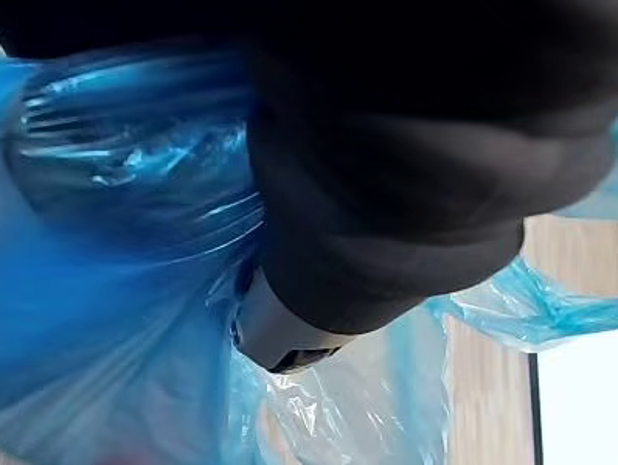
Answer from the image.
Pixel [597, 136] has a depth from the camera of 3 in.
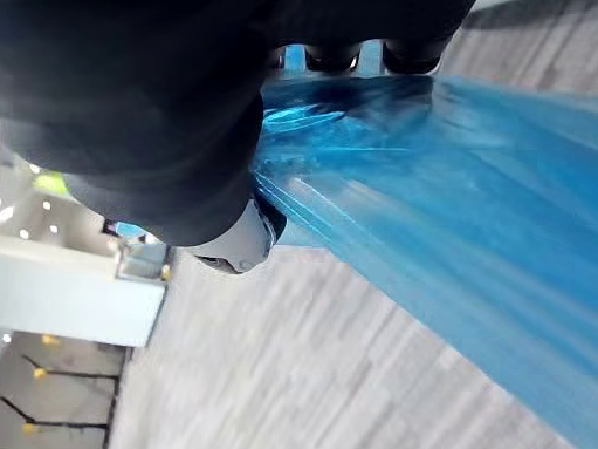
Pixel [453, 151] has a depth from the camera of 4 in.
